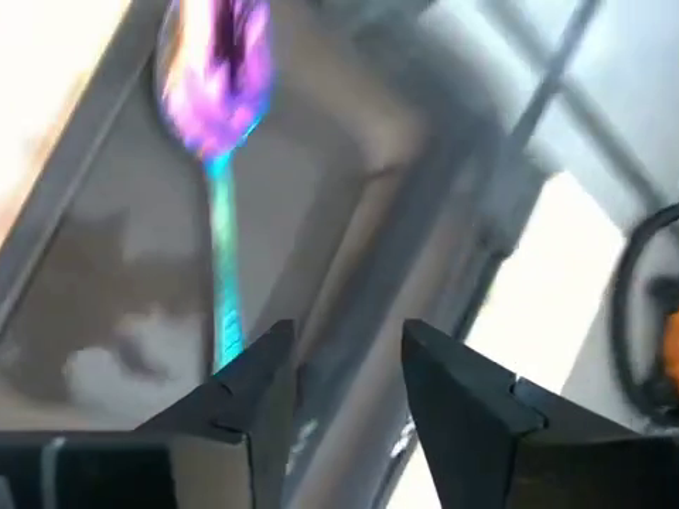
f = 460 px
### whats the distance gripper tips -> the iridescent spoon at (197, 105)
13.6 centimetres.

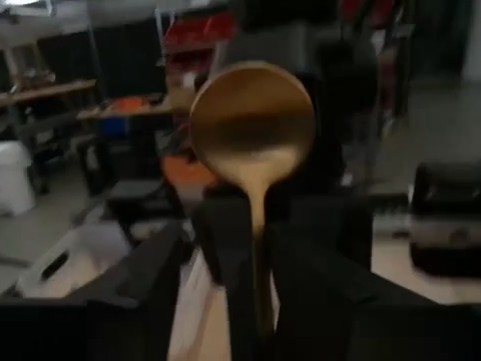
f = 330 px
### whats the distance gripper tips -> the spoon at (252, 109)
4.7 centimetres.

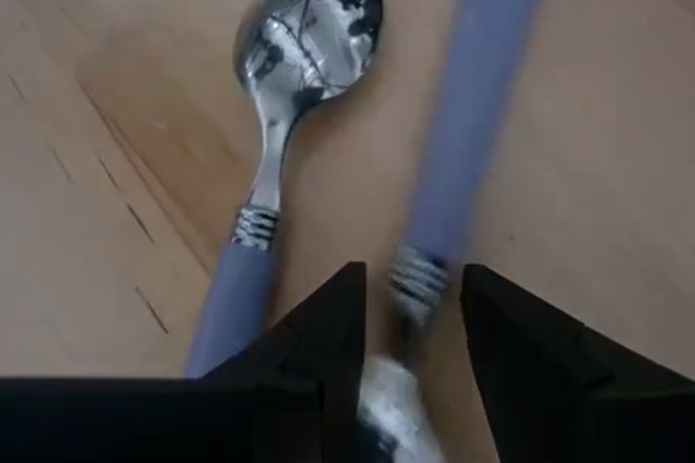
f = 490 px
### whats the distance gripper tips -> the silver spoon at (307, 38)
6.4 centimetres.

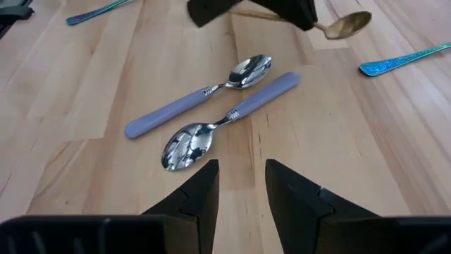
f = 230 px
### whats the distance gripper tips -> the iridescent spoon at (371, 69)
22.3 centimetres.

